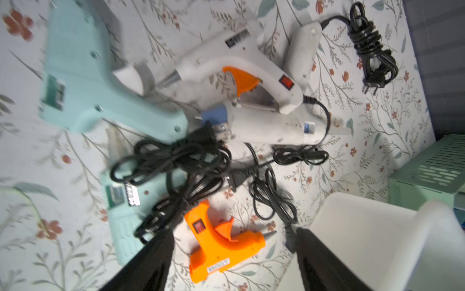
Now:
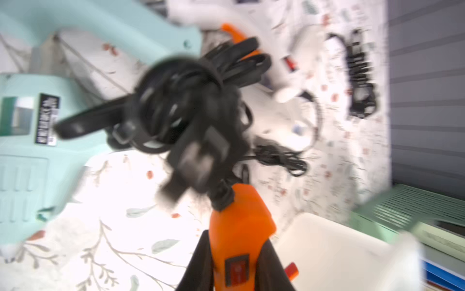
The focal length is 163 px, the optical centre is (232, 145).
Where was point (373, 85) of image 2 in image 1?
[387, 51]
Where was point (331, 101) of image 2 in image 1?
[343, 81]
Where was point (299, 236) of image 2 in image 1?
[332, 215]
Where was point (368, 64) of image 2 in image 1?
[373, 34]
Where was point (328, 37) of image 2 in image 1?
[325, 24]
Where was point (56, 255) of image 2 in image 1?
hidden
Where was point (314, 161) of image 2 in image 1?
[336, 144]
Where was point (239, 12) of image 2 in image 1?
[233, 54]
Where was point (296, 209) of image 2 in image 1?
[325, 191]
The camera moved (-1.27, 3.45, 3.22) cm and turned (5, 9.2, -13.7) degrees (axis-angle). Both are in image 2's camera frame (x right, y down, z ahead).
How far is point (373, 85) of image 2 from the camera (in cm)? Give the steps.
Match in image 1: (387, 51)
Lens distortion: small, but non-square pixels can throw off triangulation
Depth ~ 26.4 cm
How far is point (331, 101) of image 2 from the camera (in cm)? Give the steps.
Match in image 1: (343, 81)
Lens distortion: small
With the camera's turn undone = (343, 81) rotated by (-5, -9.2, 13.7) degrees = (315, 124)
Shift in y = 124 - 101 = 23 px
Pixels from centre = 124 - 145 = -21 px
Depth = (focal length * move down - pixels from centre * move ahead) / shift = (163 * 3.45 - (-21) * 3.22) / 23 = (562.35 - (-67.62)) / 23 = 629.97 / 23 = 27.4 cm
